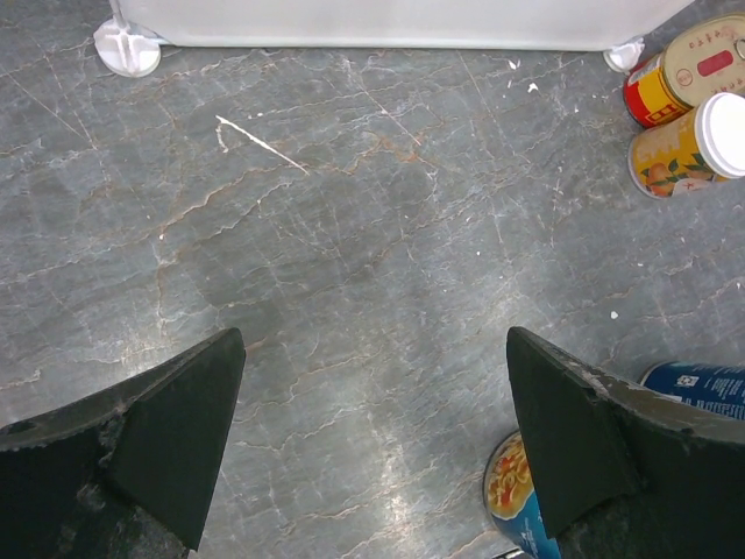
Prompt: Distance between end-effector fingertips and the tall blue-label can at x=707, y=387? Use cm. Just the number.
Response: 30.3

